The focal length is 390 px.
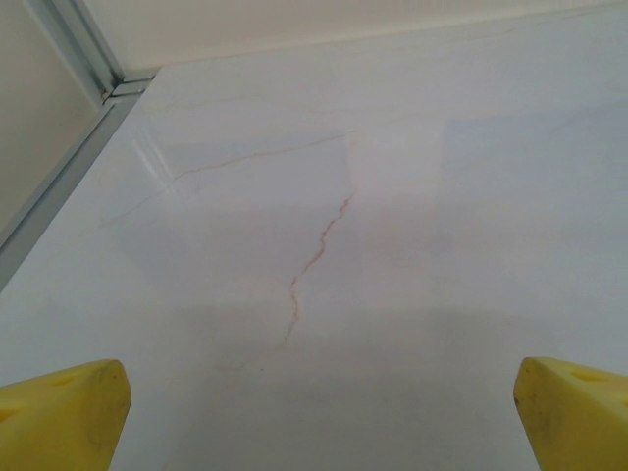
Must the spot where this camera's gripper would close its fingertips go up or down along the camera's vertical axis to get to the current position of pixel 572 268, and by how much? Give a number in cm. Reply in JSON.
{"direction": "up", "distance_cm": 1.9}

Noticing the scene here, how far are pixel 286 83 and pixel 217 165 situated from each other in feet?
0.379

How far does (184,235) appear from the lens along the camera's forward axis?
235 millimetres

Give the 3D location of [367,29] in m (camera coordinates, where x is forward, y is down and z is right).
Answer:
(0.410, -0.219, 0.057)

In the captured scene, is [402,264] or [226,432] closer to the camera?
[226,432]

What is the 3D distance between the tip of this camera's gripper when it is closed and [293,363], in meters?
0.079

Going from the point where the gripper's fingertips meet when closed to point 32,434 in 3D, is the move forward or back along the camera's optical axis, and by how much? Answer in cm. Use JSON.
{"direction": "back", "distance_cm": 2.8}

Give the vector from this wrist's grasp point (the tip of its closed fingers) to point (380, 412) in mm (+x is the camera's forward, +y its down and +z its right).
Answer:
(56, 34, 24)

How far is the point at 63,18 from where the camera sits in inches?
15.85

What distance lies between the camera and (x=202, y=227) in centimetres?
23.7

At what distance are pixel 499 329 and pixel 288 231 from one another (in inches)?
4.67

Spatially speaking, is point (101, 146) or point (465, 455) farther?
point (101, 146)

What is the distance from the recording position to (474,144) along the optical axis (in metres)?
0.245

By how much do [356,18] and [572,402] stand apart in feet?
1.378

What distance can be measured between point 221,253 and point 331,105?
6.19 inches

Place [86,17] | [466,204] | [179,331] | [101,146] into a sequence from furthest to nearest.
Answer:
[86,17], [101,146], [466,204], [179,331]

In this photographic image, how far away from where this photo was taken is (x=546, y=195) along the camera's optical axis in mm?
207

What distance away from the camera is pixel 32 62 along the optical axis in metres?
0.385

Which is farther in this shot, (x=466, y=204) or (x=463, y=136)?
(x=463, y=136)

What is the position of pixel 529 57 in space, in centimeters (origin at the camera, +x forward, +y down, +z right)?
(30.3, -14.1, 17.1)

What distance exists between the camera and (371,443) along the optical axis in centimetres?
14.3

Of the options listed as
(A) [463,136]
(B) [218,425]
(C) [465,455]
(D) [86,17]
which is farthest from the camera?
(D) [86,17]

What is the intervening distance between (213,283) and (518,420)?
15.1 centimetres

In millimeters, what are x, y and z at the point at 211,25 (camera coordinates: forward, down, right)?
(421, -231, -113)

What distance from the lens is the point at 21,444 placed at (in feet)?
0.208

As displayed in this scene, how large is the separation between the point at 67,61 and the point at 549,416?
521mm

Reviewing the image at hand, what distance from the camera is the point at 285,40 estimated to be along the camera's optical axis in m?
0.425
